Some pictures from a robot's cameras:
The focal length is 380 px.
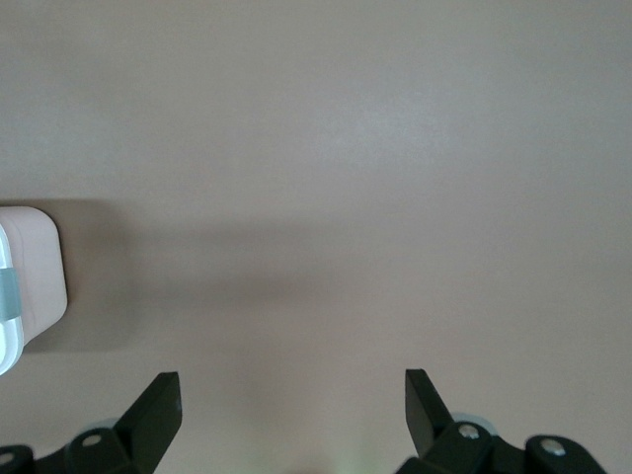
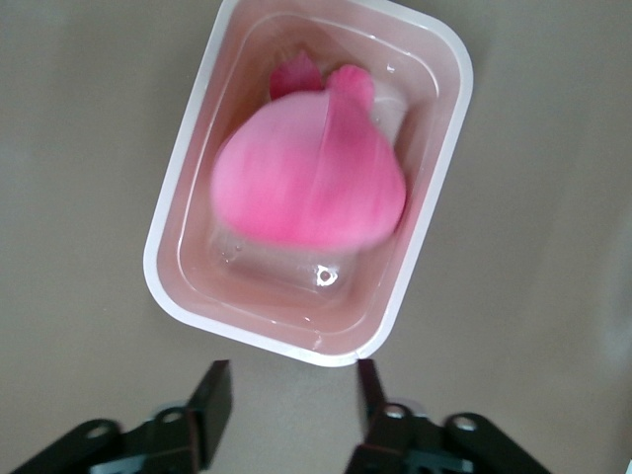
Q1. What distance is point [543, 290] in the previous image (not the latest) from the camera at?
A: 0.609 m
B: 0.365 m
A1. A: 0.609 m

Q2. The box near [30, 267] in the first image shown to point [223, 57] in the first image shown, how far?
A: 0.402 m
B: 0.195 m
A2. A: 0.402 m

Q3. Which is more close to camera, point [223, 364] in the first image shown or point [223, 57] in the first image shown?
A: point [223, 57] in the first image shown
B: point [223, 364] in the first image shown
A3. A: point [223, 57] in the first image shown

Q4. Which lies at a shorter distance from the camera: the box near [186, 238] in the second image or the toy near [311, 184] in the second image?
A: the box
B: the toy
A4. B: the toy

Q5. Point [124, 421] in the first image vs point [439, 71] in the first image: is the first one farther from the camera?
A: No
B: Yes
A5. A: No

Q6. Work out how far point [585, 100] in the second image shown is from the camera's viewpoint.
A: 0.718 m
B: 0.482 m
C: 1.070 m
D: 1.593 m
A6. B: 0.482 m

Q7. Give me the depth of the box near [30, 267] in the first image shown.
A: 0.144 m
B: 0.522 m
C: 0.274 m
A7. B: 0.522 m

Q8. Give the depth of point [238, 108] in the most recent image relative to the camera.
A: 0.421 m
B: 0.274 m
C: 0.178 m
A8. A: 0.421 m

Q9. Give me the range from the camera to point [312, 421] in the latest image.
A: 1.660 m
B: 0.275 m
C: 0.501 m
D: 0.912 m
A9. C: 0.501 m

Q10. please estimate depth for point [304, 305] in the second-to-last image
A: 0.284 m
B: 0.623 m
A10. B: 0.623 m

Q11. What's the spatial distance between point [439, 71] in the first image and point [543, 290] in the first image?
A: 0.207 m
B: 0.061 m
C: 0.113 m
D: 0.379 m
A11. D: 0.379 m

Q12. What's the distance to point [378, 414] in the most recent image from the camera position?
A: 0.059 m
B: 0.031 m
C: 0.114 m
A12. C: 0.114 m

